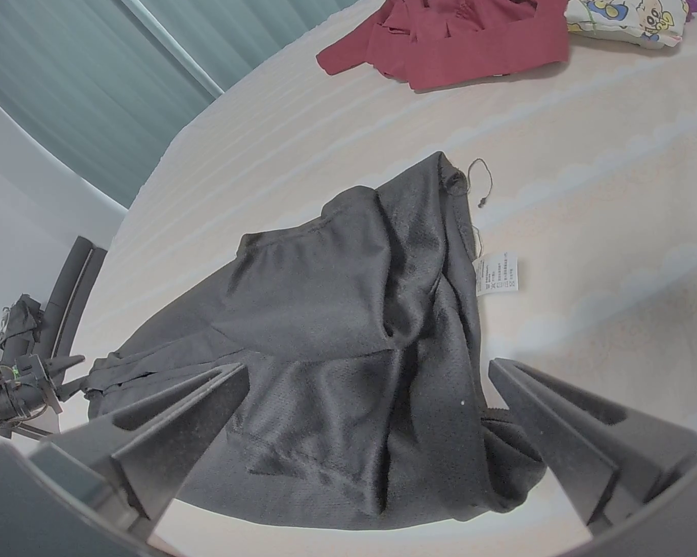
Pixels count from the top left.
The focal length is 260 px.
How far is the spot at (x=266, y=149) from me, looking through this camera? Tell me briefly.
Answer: About 35.9 cm.
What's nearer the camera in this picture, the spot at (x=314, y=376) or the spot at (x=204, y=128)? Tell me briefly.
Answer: The nearer one is the spot at (x=314, y=376).
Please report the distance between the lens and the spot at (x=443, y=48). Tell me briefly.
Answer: Roughly 17.1 cm from the viewpoint.
